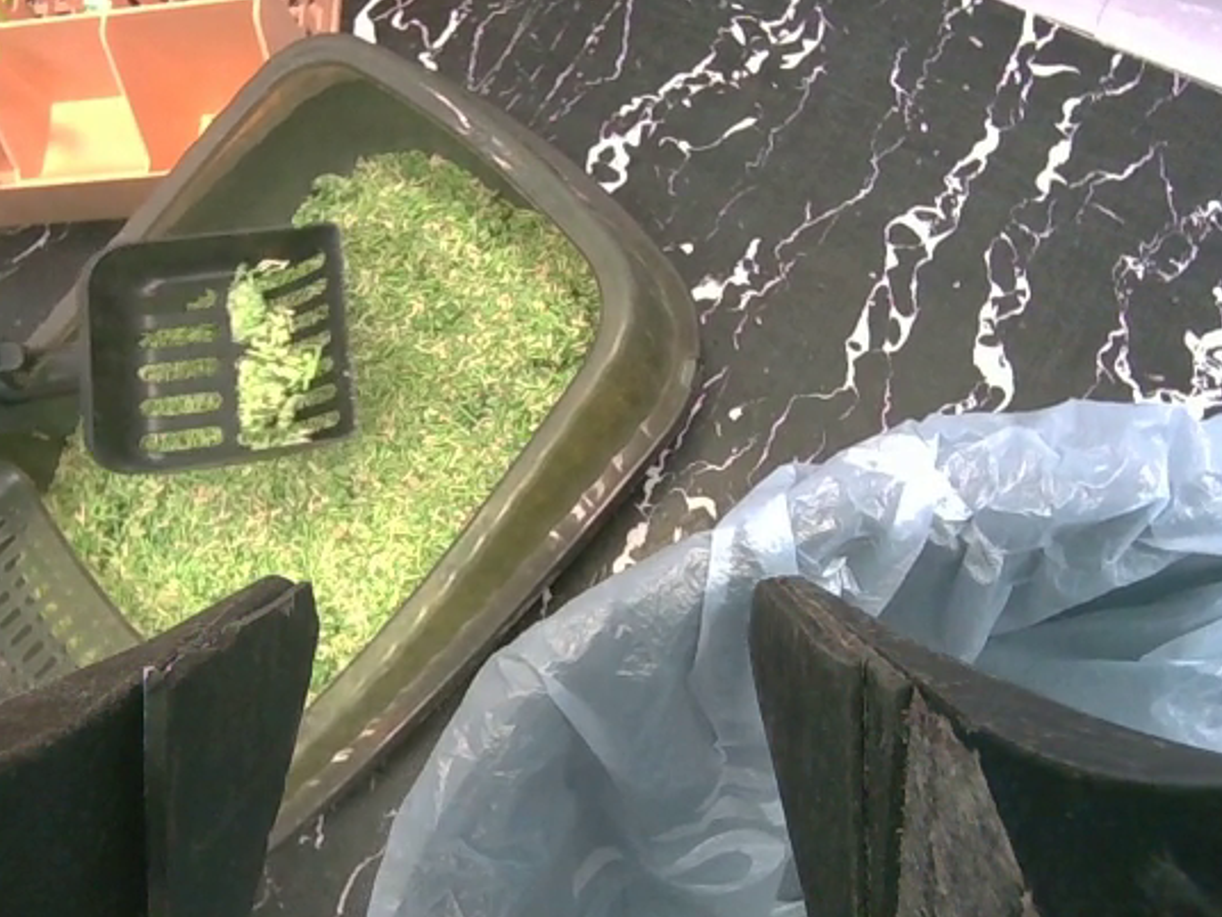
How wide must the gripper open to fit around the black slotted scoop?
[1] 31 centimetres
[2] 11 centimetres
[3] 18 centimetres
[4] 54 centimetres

[2]

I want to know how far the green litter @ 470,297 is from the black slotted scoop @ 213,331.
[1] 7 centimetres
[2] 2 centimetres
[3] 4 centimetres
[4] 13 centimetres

[4]

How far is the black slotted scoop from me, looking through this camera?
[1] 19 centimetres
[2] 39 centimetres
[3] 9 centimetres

[2]

